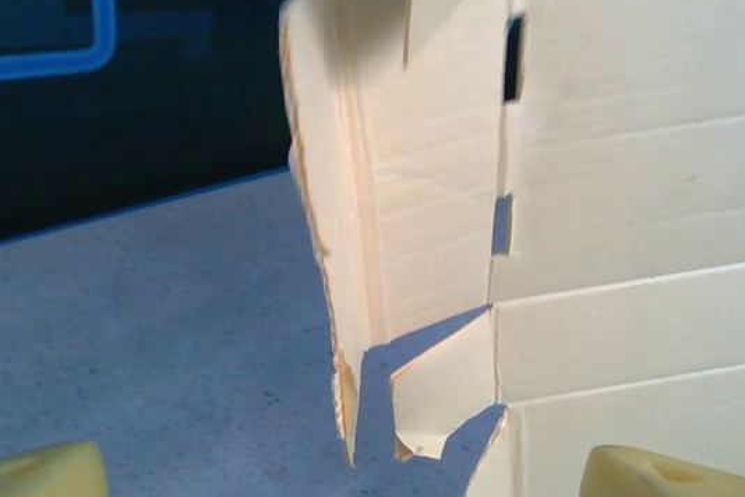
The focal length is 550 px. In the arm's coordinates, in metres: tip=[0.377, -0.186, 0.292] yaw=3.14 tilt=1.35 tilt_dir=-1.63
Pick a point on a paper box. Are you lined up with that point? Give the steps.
Paper box: pixel (618, 176)
Going straight down, the gripper lands: below the picture
Error right in the picture ≈ 0.067 m
Error up in the picture ≈ 0.076 m
Picture right, in the arm's axes = (cos(yaw), sin(yaw)) = (cos(3.14), sin(3.14)) = (-1.000, 0.002)
Picture up, in the arm's axes = (-sin(yaw), cos(yaw)) = (-0.002, -1.000)
Move = error right × picture right + error up × picture up = 0.067 × (-1.000, 0.002) + 0.076 × (-0.002, -1.000) = (-0.067, -0.076) m
New position = tip + move = (0.377, -0.186) + (-0.067, -0.076) = (0.310, -0.262) m
Length of the move = √((-0.067)² + (-0.076)²) = 0.101 m
Lined up (within 0.02 m)? 0.101 ≥ 0.02, so no
